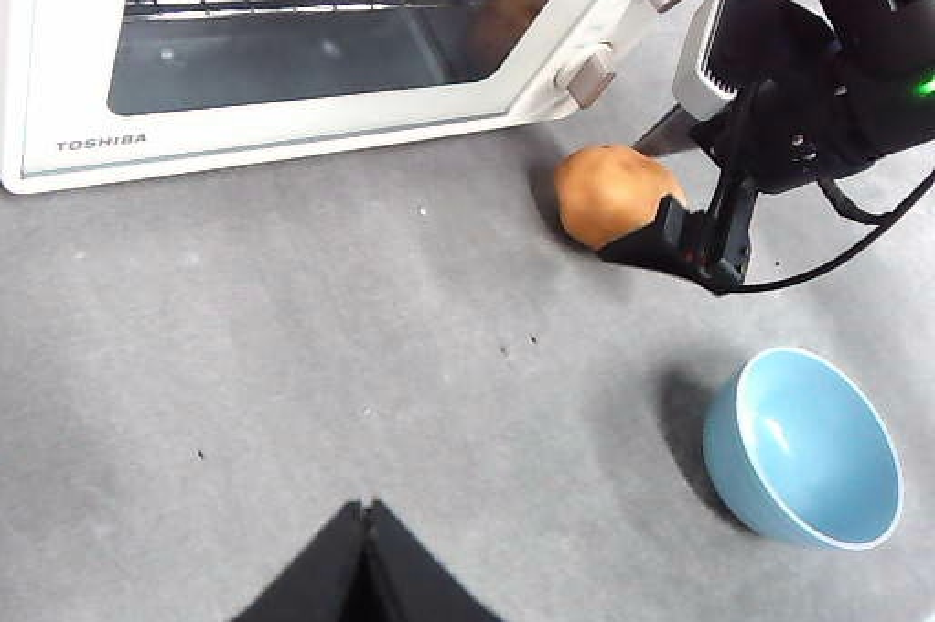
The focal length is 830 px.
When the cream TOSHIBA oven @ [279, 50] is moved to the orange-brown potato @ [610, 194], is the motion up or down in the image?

down

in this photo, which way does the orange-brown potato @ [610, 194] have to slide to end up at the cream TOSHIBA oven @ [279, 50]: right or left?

left

